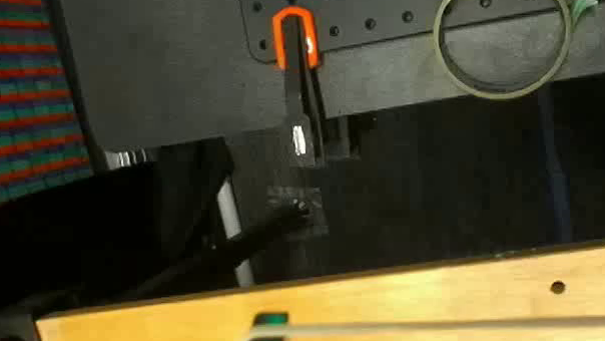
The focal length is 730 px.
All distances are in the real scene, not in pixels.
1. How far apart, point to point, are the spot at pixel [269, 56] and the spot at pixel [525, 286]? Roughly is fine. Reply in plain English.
The distance is about 0.26 m.
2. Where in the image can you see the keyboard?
There isn't a keyboard in this view.
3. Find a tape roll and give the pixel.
[504, 30]
